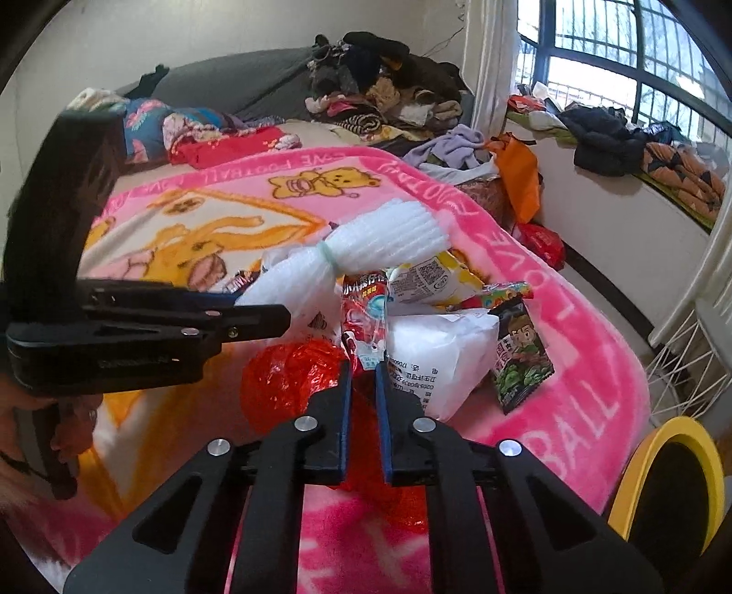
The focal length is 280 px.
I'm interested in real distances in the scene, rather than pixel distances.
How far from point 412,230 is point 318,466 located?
0.136 m

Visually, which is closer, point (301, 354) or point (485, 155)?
point (301, 354)

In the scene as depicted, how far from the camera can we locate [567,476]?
13.3 centimetres

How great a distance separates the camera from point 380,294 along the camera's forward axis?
6.08 inches

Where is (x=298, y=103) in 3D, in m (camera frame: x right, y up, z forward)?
(-0.463, 1.404, 1.598)

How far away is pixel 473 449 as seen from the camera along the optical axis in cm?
7.0

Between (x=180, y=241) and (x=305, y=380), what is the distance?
0.329 metres

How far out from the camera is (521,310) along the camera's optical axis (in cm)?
16.4

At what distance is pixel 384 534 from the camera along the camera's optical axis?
112 mm

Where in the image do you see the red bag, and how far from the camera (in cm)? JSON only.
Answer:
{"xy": [288, 379], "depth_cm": 13.1}

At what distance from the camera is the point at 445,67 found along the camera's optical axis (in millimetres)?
1380

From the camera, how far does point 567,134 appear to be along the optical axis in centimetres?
100.6

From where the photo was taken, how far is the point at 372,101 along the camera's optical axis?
4.275 feet

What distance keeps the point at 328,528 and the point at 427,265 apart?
17.9 cm

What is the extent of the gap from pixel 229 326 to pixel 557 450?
0.229 meters

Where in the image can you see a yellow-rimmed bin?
[672, 494]

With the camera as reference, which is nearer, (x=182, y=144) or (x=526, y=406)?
(x=526, y=406)

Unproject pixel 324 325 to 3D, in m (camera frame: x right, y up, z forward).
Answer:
(-0.024, -0.015, 0.168)

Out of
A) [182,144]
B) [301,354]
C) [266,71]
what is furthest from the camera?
[266,71]
